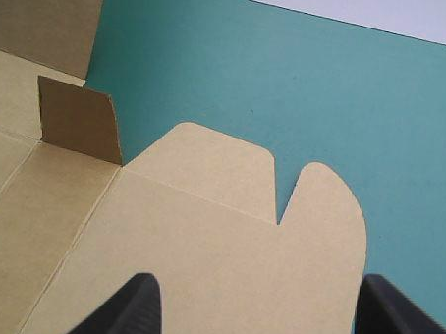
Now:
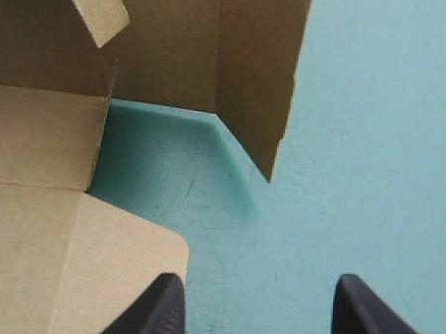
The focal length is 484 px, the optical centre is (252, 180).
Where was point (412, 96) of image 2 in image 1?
[399, 174]
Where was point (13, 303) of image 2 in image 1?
[38, 324]
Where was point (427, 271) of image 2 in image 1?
hidden
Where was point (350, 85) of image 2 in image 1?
[345, 161]
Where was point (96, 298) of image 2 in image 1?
hidden
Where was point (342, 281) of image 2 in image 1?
on the gripper
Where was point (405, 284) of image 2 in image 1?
out of view
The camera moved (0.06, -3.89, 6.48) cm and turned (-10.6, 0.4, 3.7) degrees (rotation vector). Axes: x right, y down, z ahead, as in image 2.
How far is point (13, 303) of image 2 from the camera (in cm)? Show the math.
Same point in image 1: (38, 324)
Lens distortion: small
Corrected for the turn = (38, 324) rotated by (10.6, -0.4, -3.7) degrees = (49, 244)
Disparity in y = 244 - 303 = -59 px
Pixels from centre = 244 - 180 = 64 px
Depth = (focal length * move down - pixels from centre * move ahead) / disparity = (484 * (-3.89) - 64 * 6.48) / (-59) = (-1882.76 - 414.72) / (-59) = -2297.48 / (-59) = 38.9 cm
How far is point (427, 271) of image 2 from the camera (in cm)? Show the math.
Same point in image 1: hidden, so can't triangulate
Depth by eye ~ 44.2 cm
